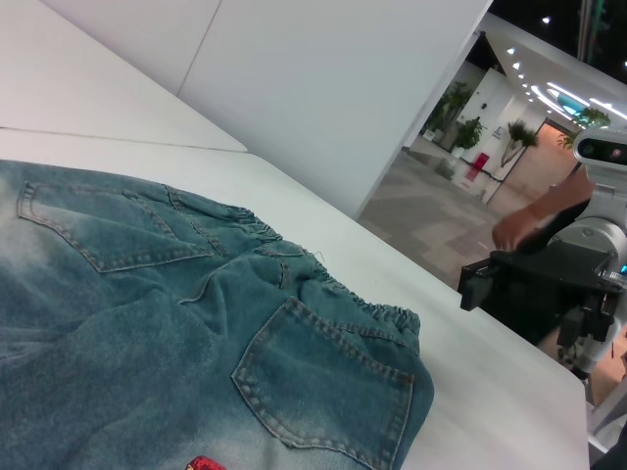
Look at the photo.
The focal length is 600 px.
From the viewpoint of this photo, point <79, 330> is 11.3 inches away.
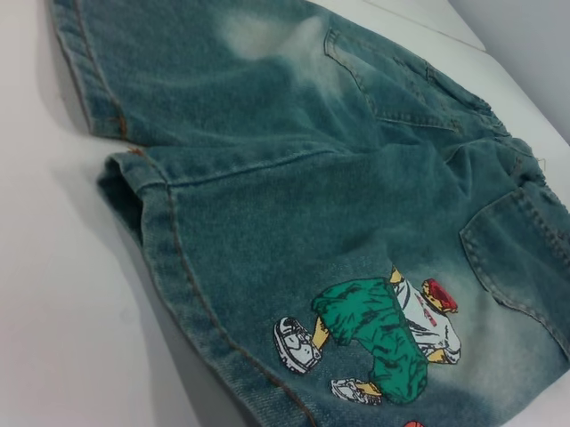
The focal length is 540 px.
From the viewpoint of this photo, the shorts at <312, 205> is 11.7 inches away.
